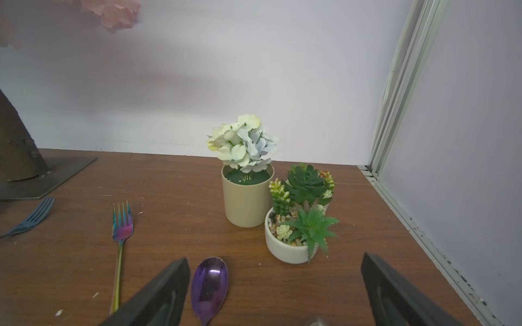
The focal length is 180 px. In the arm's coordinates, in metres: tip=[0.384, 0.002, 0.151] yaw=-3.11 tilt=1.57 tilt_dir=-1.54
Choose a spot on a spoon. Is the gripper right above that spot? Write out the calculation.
Spoon: pixel (211, 275)
Where the gripper would land: below the image
Error right in the image ≈ -0.063 m
Error up in the image ≈ 0.066 m
Image right, in the arm's axes = (cos(yaw), sin(yaw)) = (cos(-3.11), sin(-3.11)) = (-1.000, -0.032)
Image up, in the arm's axes = (-sin(yaw), cos(yaw)) = (0.032, -1.000)
Move = error right · image right + error up · image up = -0.063 · (-1.000, -0.032) + 0.066 · (0.032, -1.000) = (0.065, -0.064) m
Target = tip + move = (0.384, 0.002) + (0.065, -0.064) = (0.449, -0.062) m
Length of the move = √(0.065² + (-0.064)²) = 0.091 m
Lined up (within 0.02 m)? 0.091 ≥ 0.02, so no
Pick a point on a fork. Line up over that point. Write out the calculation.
Fork: pixel (122, 230)
Where the gripper would land: below the image
Error right in the image ≈ -0.212 m
Error up in the image ≈ 0.134 m
Image right, in the arm's axes = (cos(yaw), sin(yaw)) = (cos(-3.11), sin(-3.11)) = (-1.000, -0.032)
Image up, in the arm's axes = (-sin(yaw), cos(yaw)) = (0.032, -1.000)
Move = error right · image right + error up · image up = -0.212 · (-1.000, -0.032) + 0.134 · (0.032, -1.000) = (0.216, -0.127) m
Target = tip + move = (0.384, 0.002) + (0.216, -0.127) = (0.600, -0.125) m
Length of the move = √(0.216² + (-0.127)²) = 0.251 m
Already lined up (within 0.02 m)? 0.251 ≥ 0.02, so no
